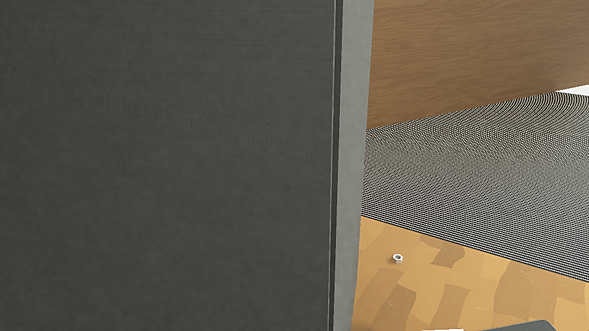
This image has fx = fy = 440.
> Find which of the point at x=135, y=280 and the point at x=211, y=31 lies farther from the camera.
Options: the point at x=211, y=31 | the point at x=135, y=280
the point at x=135, y=280
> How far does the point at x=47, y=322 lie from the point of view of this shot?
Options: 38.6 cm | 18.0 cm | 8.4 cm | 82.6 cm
38.6 cm
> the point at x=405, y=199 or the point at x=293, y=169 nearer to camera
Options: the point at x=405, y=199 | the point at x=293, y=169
the point at x=293, y=169
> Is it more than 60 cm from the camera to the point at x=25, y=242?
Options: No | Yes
No
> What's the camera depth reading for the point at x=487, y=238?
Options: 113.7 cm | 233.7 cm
233.7 cm
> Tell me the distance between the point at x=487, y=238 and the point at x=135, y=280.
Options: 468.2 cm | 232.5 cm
232.5 cm
